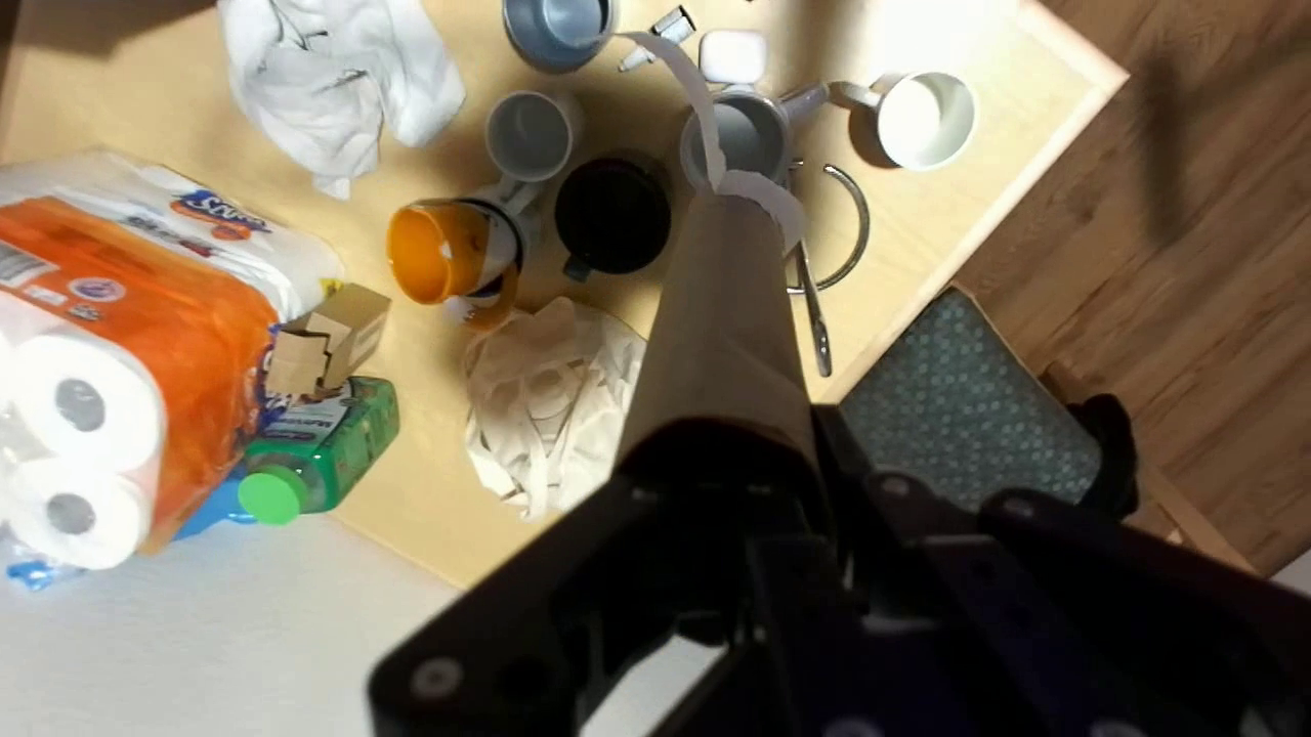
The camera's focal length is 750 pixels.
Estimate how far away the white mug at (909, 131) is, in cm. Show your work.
Real size: about 7.7 cm
Opposite edges: (905, 74), (912, 169)
Size in the image = sqrt((912 - 905)^2 + (169 - 74)^2) = 95 px
Depth = focal length * real size / size in the image = 750 * 7.7 / 95 = 60.8 cm
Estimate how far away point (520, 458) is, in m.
0.732
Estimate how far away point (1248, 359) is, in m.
1.515
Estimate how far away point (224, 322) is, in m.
0.627
